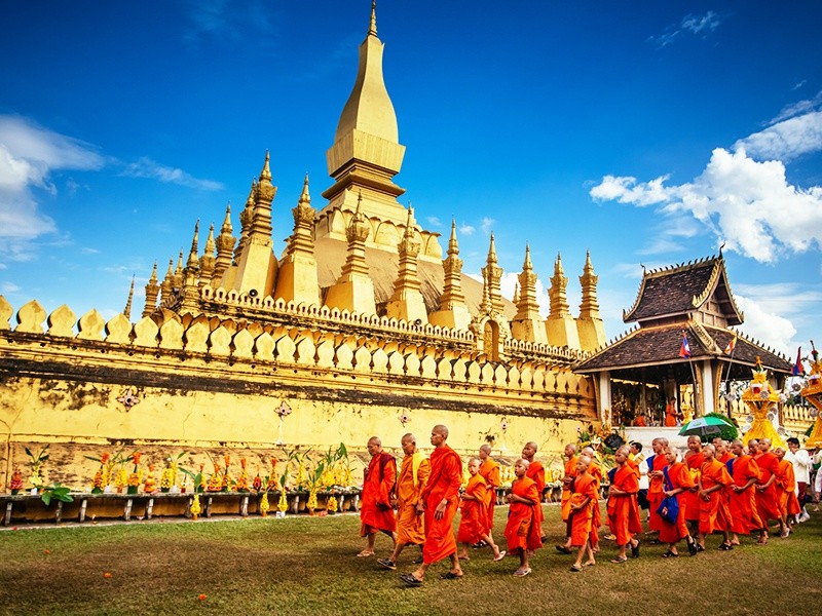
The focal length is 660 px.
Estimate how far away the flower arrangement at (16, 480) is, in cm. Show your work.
Edges: (18, 469), (14, 495)
Real size ≈ 35.3 cm
Size in pixels = √((18 - 14)² + (495 - 469)²) = 26 px
Depth = focal length · real size / size in pixels = 660 · 35.3 / 26 = 896.1 cm
